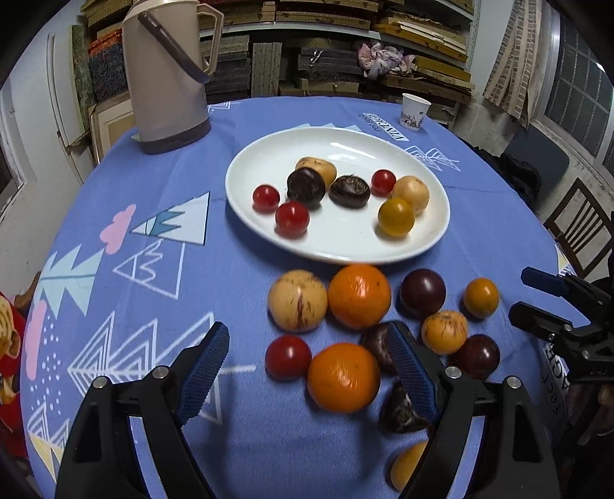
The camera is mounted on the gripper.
Prompt: Compute the norm of the vector from point (322, 165) to the tan striped fruit at pixel (297, 299). (Unit: centimeters)
Response: 16.2 centimetres

Prompt: please estimate depth for the tan striped fruit at pixel (297, 299)
(Unit: centimeters)
Response: 15.4 centimetres

Prompt: How far does the red tomato at pixel (288, 357) sit from the paper cup at pixel (413, 111) in centimeters?
Response: 56.9 centimetres

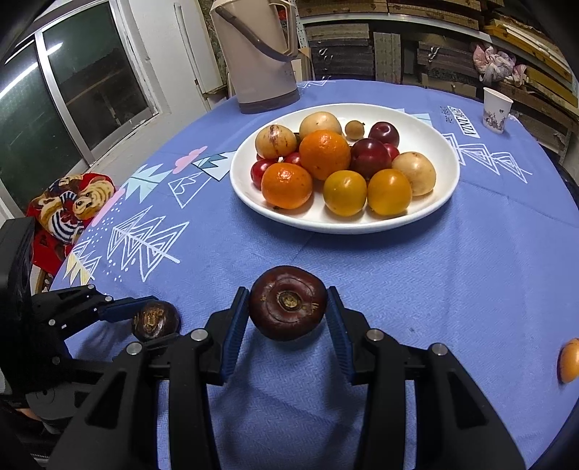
Prompt: Compute the norm of the vector from the white plate at pixel (239, 188) to point (194, 301). (Unit: centimeters)
Response: 11.2 centimetres

Prompt: please estimate depth for the white plate at pixel (239, 188)
(Unit: centimeters)
Response: 20.5 centimetres

Prompt: How far does the tan thermos jug at pixel (257, 54) sit from point (368, 238) in centimeters?
Response: 44.2 centimetres

